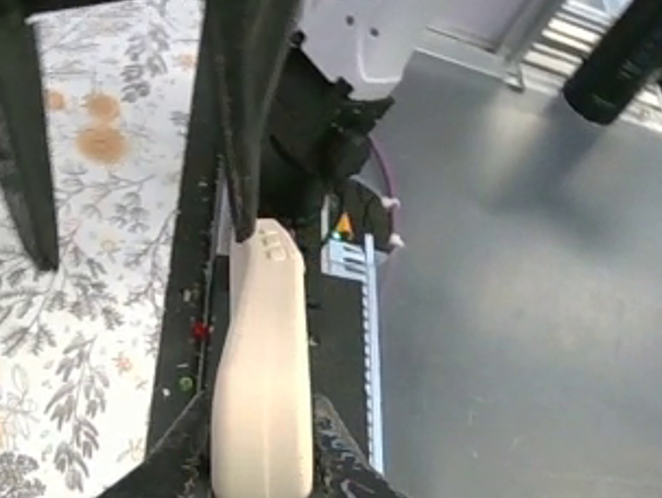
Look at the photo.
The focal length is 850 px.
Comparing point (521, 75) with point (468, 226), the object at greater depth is point (521, 75).
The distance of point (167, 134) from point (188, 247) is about 11 cm.
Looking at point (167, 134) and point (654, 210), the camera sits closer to point (167, 134).
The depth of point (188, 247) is 63 cm.
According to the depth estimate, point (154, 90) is 71 cm from the camera.
